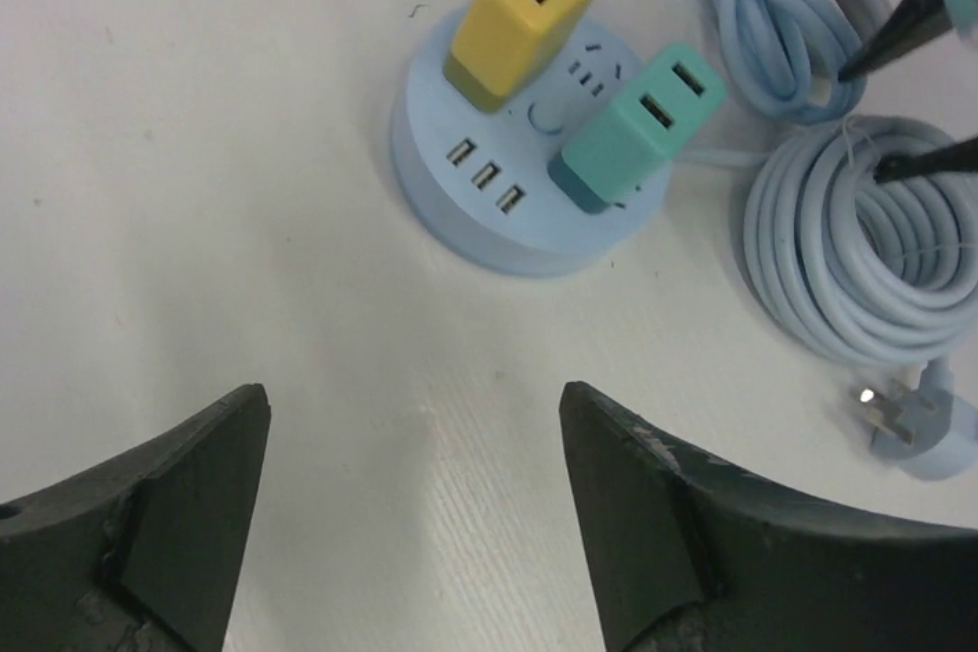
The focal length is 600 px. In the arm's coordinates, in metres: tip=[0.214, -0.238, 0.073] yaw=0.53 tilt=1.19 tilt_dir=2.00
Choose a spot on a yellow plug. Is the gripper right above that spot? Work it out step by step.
Yellow plug: at (520, 21)
Spot straight below the gripper: (375, 427)
Offset right in the picture ≈ 0.034 m
Offset up in the picture ≈ 0.117 m
Picture right, in the arm's axes = (cos(yaw), sin(yaw)) = (cos(0.53), sin(0.53)) = (0.863, 0.506)
Picture up, in the arm's axes = (-sin(yaw), cos(yaw)) = (-0.506, 0.863)
Move = offset right × picture right + offset up × picture up = 0.034 × (0.863, 0.506) + 0.117 × (-0.506, 0.863) = (-0.030, 0.118) m
Goal = tip + move = (0.214, -0.238) + (-0.030, 0.118) = (0.184, -0.120) m
Length of the move = √((-0.030)² + 0.118²) = 0.122 m
Lined up (within 0.02 m)? 0.122 ≥ 0.02, so no
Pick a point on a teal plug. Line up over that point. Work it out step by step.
Teal plug: at (634, 136)
Spot straight below the gripper: (375, 427)
Offset right in the picture ≈ 0.069 m
Offset up in the picture ≈ 0.082 m
Picture right, in the arm's axes = (cos(yaw), sin(yaw)) = (cos(0.53), sin(0.53)) = (0.863, 0.506)
Picture up, in the arm's axes = (-sin(yaw), cos(yaw)) = (-0.506, 0.863)
Move = offset right × picture right + offset up × picture up = 0.069 × (0.863, 0.506) + 0.082 × (-0.506, 0.863) = (0.018, 0.106) m
Goal = tip + move = (0.214, -0.238) + (0.018, 0.106) = (0.232, -0.132) m
Length of the move = √(0.018² + 0.106²) = 0.108 m
Lined up before moving (within 0.02 m)? 0.108 ≥ 0.02, so no
